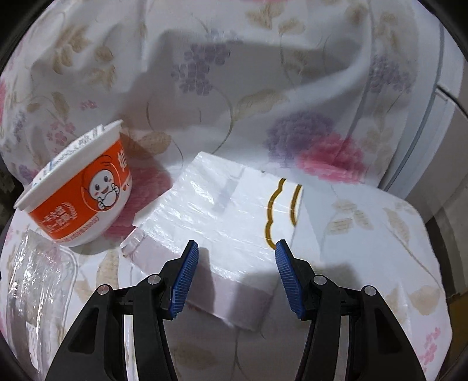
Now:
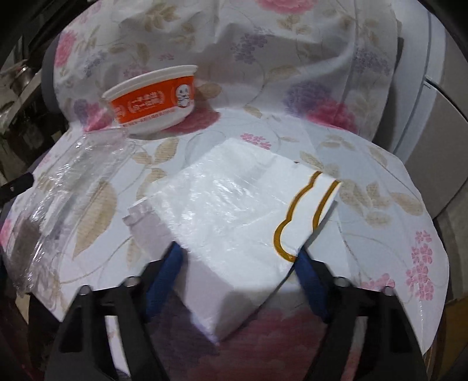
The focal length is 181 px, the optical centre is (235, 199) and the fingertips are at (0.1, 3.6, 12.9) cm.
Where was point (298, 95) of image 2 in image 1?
[286, 134]
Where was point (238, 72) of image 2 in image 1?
[191, 110]
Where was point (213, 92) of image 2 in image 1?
[160, 144]
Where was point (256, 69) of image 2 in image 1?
[218, 101]
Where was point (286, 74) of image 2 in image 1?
[267, 104]
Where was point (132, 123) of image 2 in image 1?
[57, 241]
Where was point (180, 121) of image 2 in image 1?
[116, 218]
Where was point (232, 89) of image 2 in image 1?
[186, 136]
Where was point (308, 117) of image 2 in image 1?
[300, 163]
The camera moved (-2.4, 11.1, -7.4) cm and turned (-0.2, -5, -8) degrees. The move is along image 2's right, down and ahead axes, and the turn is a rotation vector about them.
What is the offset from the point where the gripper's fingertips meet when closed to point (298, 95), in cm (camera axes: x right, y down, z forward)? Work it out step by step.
Same point in image 1: (286, 134)
Lens distortion: too large to triangulate
Depth ≈ 25.5 cm
Right of the camera ≈ 10.6 cm
Down from the camera ≈ -17.4 cm
From the fingertips = (right, down, depth) - fingertips = (10.6, -17.4, 25.5) - (0.1, 3.6, 12.9) = (10.5, -21.0, 12.6) cm
Is that point where the fingertips would close? no
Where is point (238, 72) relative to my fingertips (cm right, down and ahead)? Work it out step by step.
Same point in image 1: (191, 110)
Lens distortion: too large to triangulate
Depth ≈ 24.1 cm
Right of the camera ≈ 0.5 cm
Down from the camera ≈ -20.6 cm
From the fingertips = (right, down, depth) - fingertips = (0.5, -20.6, 24.1) - (0.1, 3.6, 12.9) = (0.4, -24.2, 11.2) cm
Is that point where the fingertips would close? no
